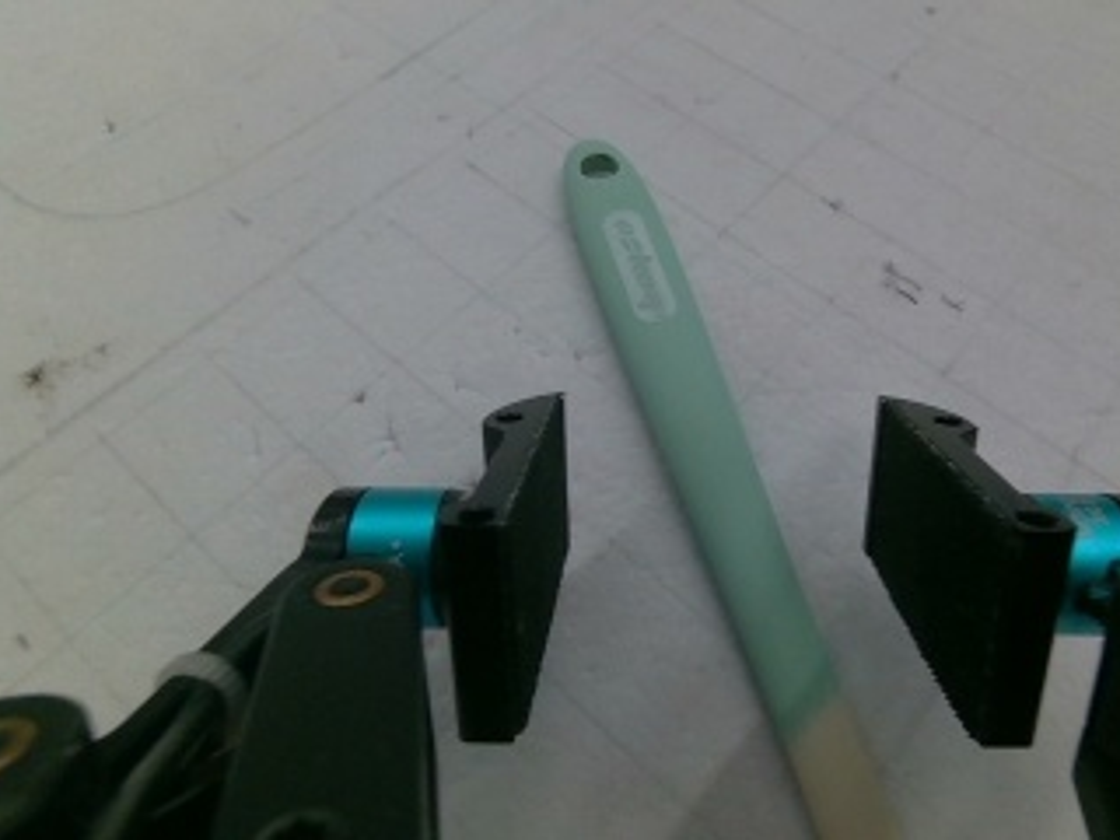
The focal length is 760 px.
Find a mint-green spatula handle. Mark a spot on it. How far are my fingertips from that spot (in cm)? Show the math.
Where the fingertips would meet: at (712, 470), depth ≈ 11.4 cm
Mint-green spatula handle: at (694, 404), depth ≈ 12.0 cm
Ahead = object depth - fingertip depth = 12.0 - 11.4 = 0.6 cm
Right of the fingertips ≈ -0.2 cm
Down from the fingertips ≈ -1.0 cm
Distance = √(ahead² + right² + down²) = √(0.6² + (-0.2)² + (-1.0)²) = 1.2 cm
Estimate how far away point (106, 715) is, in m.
0.100
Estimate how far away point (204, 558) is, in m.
0.110
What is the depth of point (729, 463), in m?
0.115
